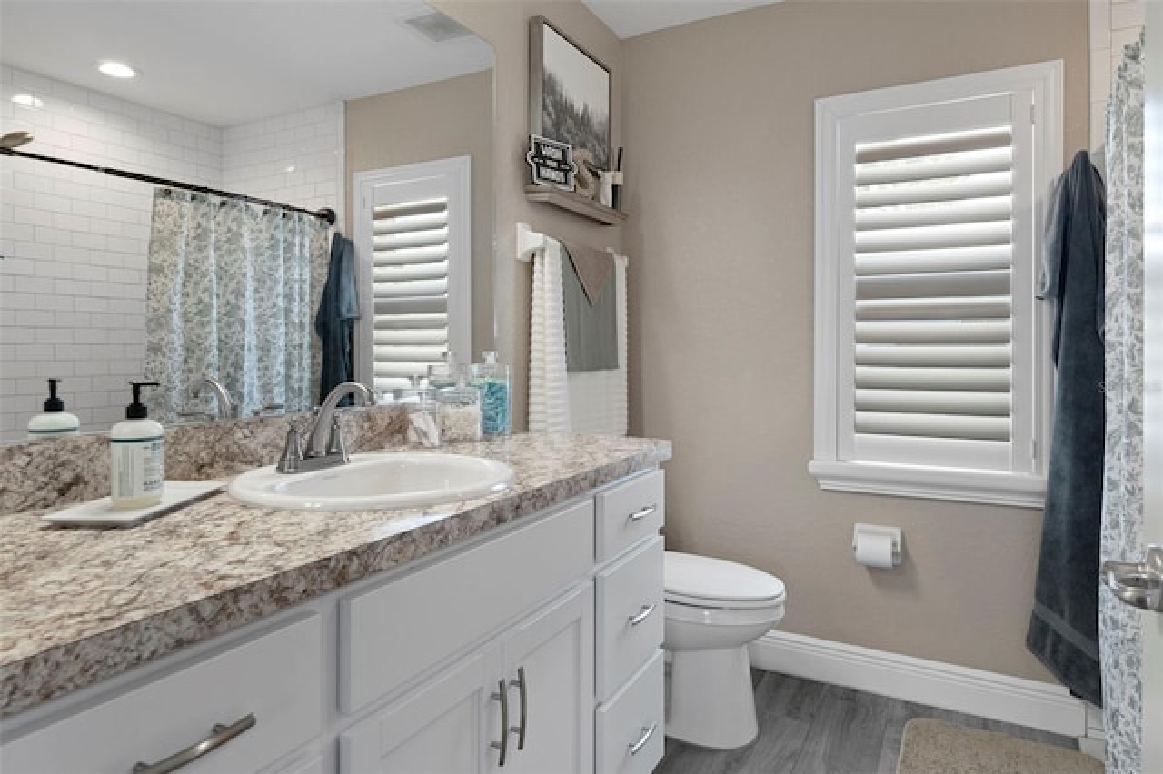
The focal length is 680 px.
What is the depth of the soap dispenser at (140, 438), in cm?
99.7
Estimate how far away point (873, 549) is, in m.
2.305
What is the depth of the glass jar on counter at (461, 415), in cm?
182.3
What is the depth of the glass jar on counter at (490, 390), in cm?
193.0
